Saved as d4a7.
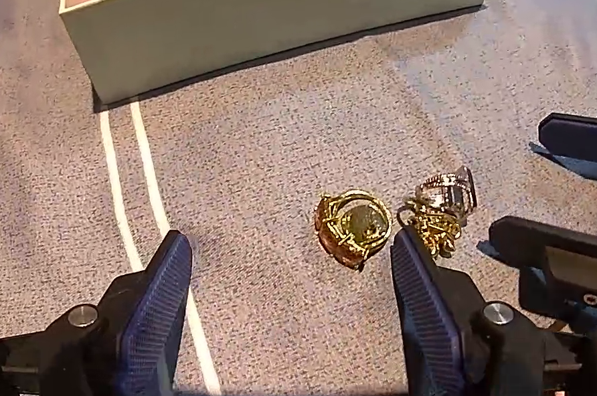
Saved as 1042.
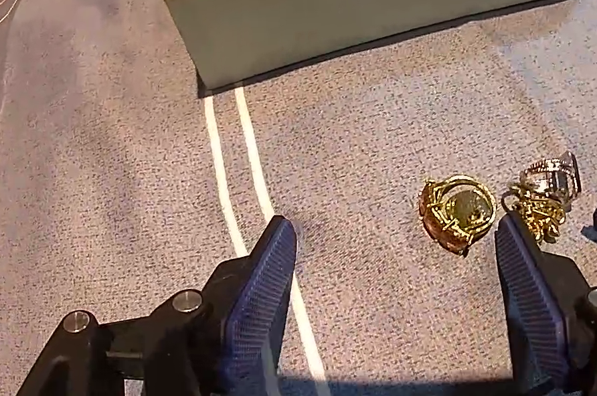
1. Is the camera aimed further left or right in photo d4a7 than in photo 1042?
right
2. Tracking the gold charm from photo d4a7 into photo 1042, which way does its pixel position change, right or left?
right
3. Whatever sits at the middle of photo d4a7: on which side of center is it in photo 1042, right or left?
right
